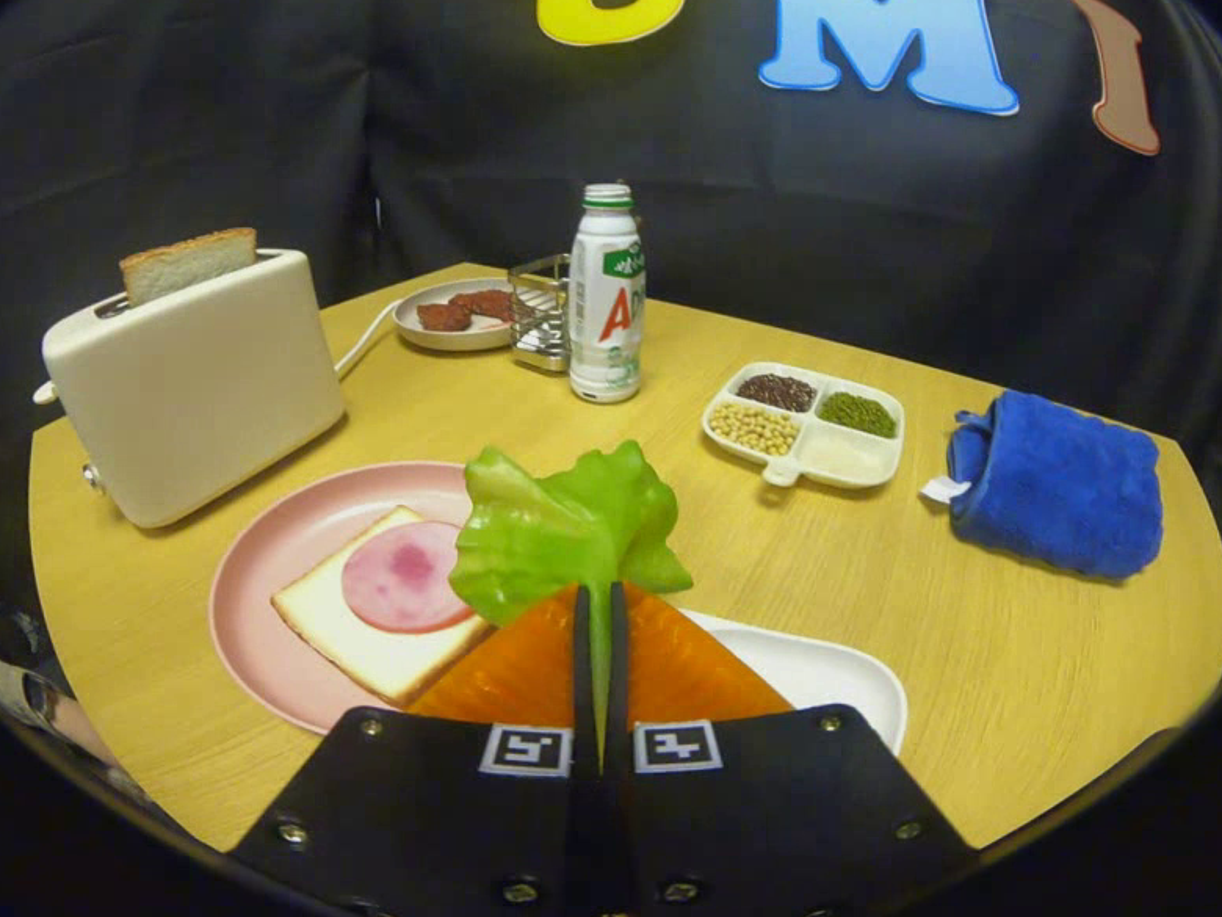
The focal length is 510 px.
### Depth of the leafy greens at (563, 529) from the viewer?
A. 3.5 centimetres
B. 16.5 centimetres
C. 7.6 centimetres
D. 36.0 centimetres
B. 16.5 centimetres

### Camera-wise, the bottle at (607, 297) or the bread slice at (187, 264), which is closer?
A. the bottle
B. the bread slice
B. the bread slice

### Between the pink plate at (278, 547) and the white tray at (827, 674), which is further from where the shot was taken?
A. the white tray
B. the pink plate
B. the pink plate

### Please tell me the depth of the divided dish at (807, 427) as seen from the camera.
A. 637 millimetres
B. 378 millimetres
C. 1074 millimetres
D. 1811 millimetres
B. 378 millimetres

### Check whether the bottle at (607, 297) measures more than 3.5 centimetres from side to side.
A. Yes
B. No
A. Yes

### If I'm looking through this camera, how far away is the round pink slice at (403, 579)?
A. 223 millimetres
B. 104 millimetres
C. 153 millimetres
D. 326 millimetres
A. 223 millimetres

